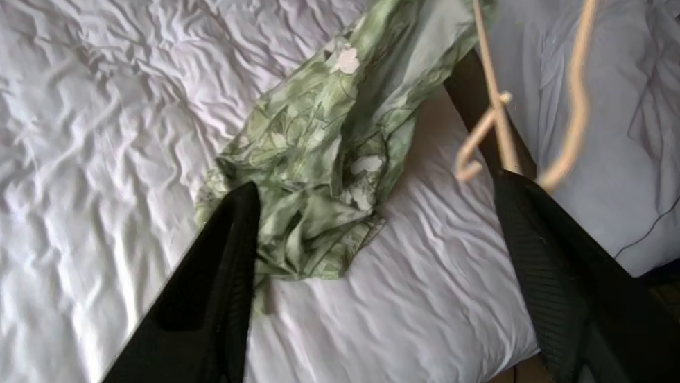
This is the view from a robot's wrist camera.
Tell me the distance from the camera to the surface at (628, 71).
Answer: ~1.257 m
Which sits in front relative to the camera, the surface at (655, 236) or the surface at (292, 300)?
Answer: The surface at (292, 300)
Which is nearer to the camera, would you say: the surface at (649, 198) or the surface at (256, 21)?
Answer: The surface at (256, 21)
